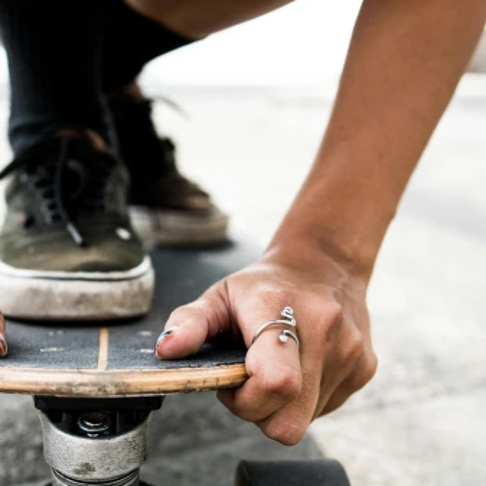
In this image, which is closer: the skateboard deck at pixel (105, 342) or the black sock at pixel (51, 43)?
the skateboard deck

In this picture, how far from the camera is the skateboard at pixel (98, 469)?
634 millimetres

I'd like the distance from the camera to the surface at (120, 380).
604 millimetres

